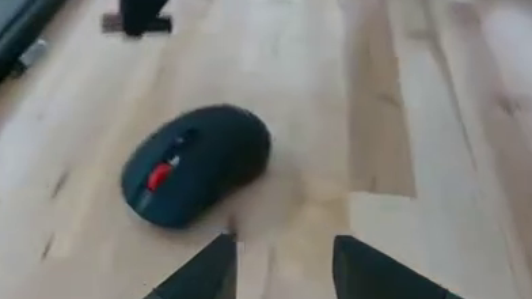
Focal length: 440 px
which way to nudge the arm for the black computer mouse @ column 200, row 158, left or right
left

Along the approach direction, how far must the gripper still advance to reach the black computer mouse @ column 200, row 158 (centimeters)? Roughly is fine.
15 cm

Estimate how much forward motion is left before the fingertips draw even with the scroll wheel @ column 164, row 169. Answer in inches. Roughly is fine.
6 in

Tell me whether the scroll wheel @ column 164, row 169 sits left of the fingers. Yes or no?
yes

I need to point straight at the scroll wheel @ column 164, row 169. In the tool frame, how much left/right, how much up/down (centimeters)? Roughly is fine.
6 cm to the left, 3 cm down

